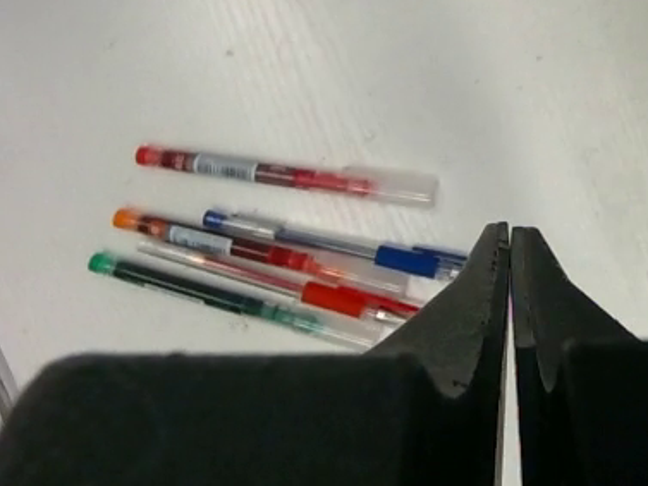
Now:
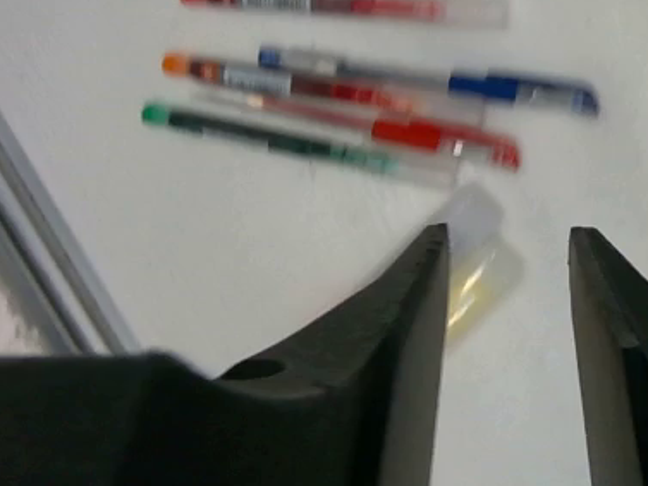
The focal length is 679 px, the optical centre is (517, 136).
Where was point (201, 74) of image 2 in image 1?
[149, 230]
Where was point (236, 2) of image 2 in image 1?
[187, 168]
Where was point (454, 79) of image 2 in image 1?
[382, 250]
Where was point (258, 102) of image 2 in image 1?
[200, 259]
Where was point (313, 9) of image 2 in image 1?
[258, 179]
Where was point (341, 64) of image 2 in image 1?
[279, 230]
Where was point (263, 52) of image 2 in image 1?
[209, 214]
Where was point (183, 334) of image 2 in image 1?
hidden
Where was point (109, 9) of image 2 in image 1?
[70, 164]
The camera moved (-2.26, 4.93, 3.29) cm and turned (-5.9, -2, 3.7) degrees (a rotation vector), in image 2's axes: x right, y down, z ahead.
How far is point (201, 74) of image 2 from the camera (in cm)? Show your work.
In image 1: (149, 230)
Lens distortion: small
Corrected for the turn = (149, 230) rotated by (5.9, 2, -3.7) degrees = (187, 181)
Disparity in y = 181 − 74 = 107 px
Pixels from centre = 181 − 136 = 45 px
Depth = (focal length × move down − pixels from centre × move ahead) ÷ disparity = (679 × 4.93 − 45 × 3.29) ÷ 107 = (3347.47 − 148.05) ÷ 107 = 3199.42 ÷ 107 = 29.9 cm
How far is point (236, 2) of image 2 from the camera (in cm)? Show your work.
In image 1: (187, 168)
Lens distortion: small
Corrected for the turn = (187, 168) rotated by (5.9, 2, -3.7) degrees = (217, 118)
Disparity in y = 118 − 2 = 116 px
Pixels from centre = 118 − 136 = -18 px
Depth = (focal length × move down − pixels from centre × move ahead) ÷ disparity = (679 × 4.93 − (-18) × 3.29) ÷ 116 = (3347.47 − (-59.22)) ÷ 116 = 3406.69 ÷ 116 = 29.4 cm
